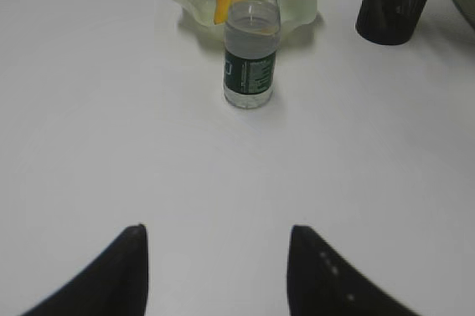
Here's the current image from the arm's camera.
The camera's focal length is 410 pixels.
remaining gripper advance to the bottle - 33.0 cm.
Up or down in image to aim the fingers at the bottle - Up.
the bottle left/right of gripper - Right.
